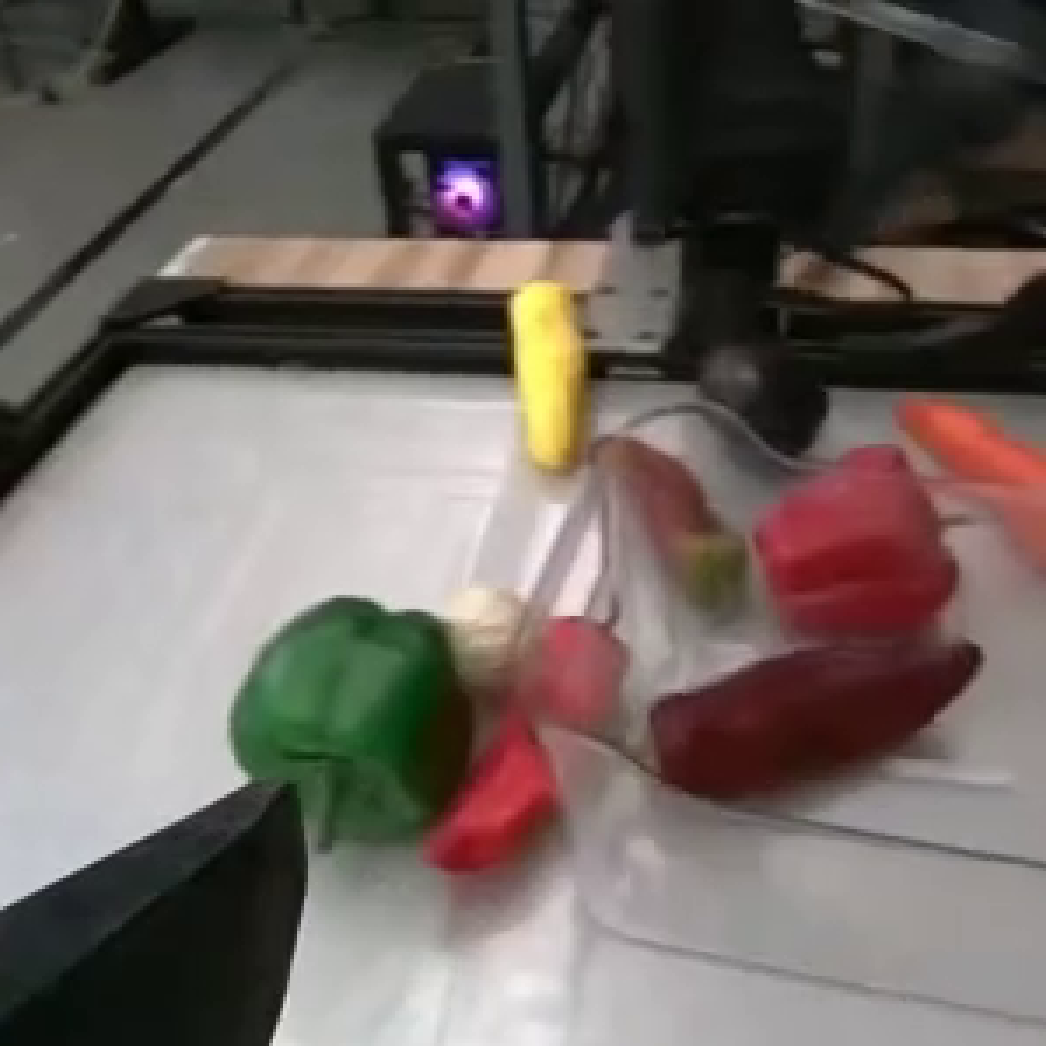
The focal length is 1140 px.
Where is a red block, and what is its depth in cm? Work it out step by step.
Location: (855, 554)
Endpoints: (769, 600), (935, 517)
Apparent size = sqrt((935 - 769)^2 + (600 - 517)^2) = 186 px
Physical size: about 7.2 cm
Depth = focal length * physical size / apparent size = 1140 * 7.2 / 186 = 44.1 cm
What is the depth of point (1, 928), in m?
0.075
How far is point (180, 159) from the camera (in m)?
3.416
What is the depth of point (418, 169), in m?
2.079
